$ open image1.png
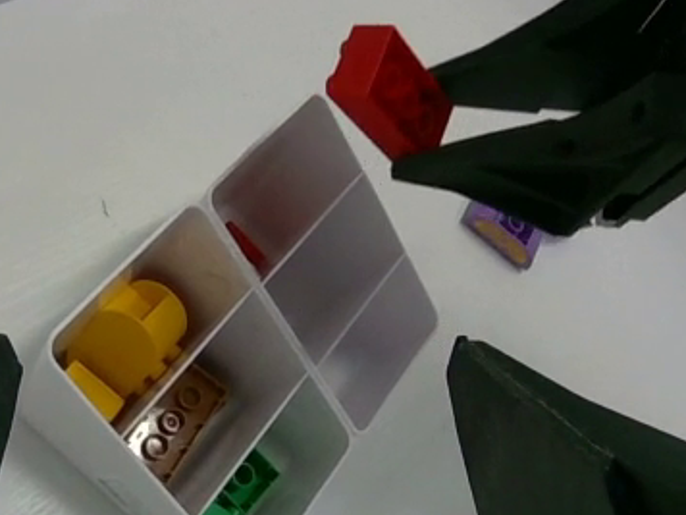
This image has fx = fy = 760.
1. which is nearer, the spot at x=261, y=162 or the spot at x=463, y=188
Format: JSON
{"value": "spot at x=463, y=188"}
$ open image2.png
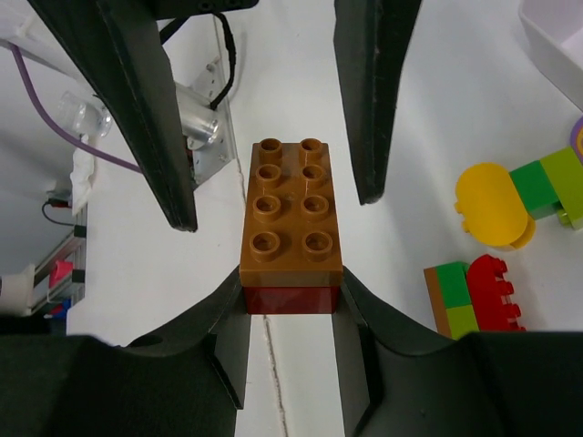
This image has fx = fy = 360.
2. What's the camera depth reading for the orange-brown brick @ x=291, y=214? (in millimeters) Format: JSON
{"value_mm": 122}
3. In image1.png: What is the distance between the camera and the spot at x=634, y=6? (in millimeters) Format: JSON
{"value_mm": 276}
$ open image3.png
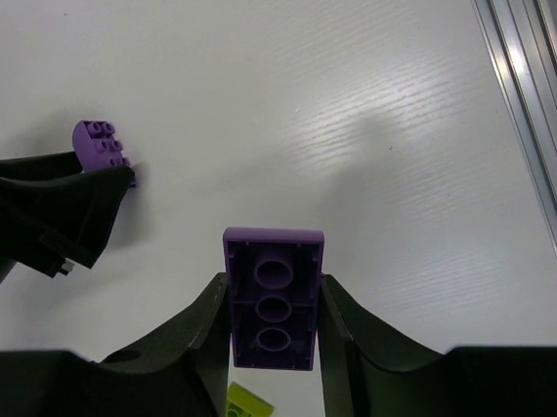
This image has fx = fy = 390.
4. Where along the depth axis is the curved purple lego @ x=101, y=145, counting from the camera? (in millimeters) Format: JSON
{"value_mm": 315}
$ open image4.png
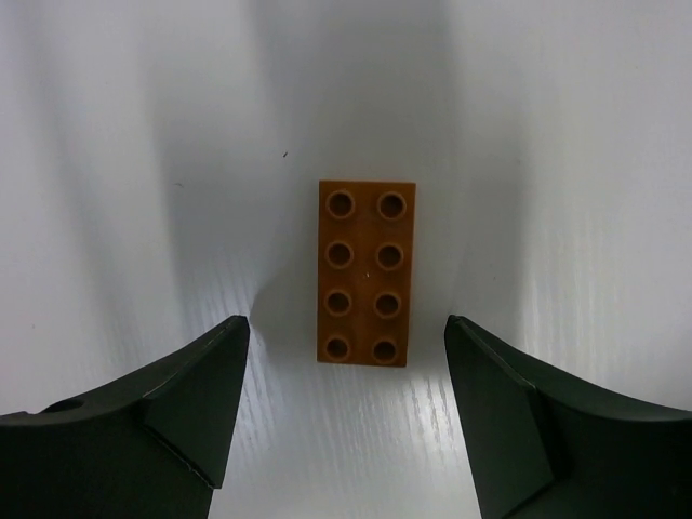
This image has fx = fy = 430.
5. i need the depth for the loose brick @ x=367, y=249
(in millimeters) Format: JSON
{"value_mm": 139}
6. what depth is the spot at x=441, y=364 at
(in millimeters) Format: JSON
{"value_mm": 154}
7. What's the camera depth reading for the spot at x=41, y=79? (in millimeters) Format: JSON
{"value_mm": 146}
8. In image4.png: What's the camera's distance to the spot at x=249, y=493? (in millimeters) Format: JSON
{"value_mm": 170}
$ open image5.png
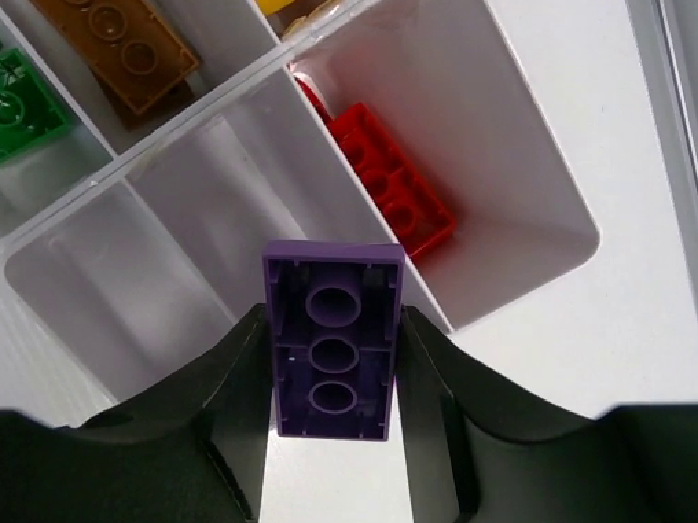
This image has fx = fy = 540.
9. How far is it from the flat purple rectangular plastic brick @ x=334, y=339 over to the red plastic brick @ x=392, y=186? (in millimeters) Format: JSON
{"value_mm": 94}
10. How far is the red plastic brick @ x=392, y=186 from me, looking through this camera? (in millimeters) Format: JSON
{"value_mm": 211}
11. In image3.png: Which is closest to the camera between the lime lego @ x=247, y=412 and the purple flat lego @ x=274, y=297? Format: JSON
{"value": "purple flat lego"}
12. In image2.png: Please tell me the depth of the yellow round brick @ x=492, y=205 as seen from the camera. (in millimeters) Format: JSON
{"value_mm": 252}
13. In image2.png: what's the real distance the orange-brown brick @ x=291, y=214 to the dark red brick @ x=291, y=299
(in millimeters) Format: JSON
{"value_mm": 29}
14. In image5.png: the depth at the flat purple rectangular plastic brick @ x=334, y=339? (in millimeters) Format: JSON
{"value_mm": 134}
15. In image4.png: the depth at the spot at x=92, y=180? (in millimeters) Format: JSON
{"value_mm": 151}
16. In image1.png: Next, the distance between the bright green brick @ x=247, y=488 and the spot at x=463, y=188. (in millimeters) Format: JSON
{"value_mm": 203}
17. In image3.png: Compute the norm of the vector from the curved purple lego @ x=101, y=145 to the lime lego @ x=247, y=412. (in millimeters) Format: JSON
{"value_mm": 266}
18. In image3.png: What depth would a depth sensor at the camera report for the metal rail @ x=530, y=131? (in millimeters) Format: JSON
{"value_mm": 271}
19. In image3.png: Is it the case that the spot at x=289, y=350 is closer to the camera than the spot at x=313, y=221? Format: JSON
{"value": true}
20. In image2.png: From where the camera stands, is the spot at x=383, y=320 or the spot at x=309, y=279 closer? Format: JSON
{"value": "spot at x=383, y=320"}
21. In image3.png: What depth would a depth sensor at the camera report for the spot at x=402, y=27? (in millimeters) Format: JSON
{"value_mm": 271}
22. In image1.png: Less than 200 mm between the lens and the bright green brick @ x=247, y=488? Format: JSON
{"value": false}
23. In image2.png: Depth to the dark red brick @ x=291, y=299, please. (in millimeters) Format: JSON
{"value_mm": 123}
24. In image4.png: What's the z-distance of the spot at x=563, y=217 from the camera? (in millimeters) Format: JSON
{"value_mm": 141}
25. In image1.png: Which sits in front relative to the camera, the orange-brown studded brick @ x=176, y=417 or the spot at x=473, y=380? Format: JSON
{"value": "spot at x=473, y=380"}
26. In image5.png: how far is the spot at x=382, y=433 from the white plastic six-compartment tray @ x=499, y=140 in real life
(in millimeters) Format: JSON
{"value_mm": 93}
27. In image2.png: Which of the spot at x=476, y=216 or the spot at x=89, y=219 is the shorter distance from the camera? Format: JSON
{"value": "spot at x=476, y=216"}
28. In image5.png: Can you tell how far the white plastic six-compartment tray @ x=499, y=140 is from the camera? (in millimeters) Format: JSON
{"value_mm": 164}
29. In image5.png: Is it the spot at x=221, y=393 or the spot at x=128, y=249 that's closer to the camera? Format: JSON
{"value": "spot at x=221, y=393"}
